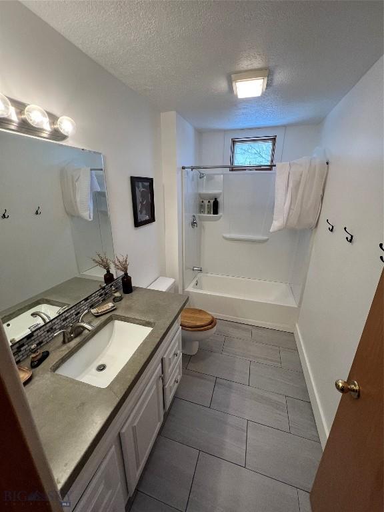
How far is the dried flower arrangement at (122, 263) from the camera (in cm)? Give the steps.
Opposite edges: (122, 254), (122, 273)
Real size ~ 15.4 cm
Apparent size = 273 - 254 = 19 px
Focal length ~ 210 px
Depth = focal length * real size / apparent size = 210 * 15.4 / 19 = 170.2 cm
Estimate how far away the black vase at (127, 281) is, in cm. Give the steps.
Opposite edges: (126, 272), (128, 294)
Real size ~ 17.9 cm
Apparent size = sqrt((128 - 126)**2 + (294 - 272)**2) = 22 px
Depth = focal length * real size / apparent size = 210 * 17.9 / 22 = 170.9 cm
